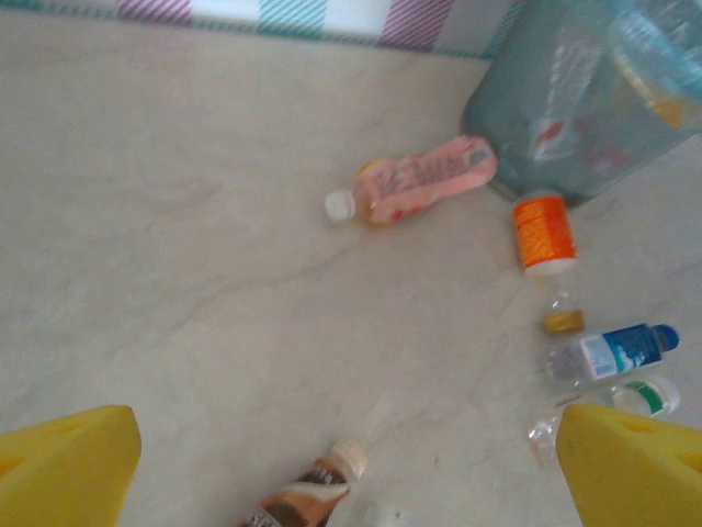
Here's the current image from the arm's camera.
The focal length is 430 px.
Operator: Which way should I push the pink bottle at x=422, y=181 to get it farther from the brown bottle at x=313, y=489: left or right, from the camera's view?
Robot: Right.
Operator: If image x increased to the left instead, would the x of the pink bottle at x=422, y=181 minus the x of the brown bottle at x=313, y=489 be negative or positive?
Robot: Negative.
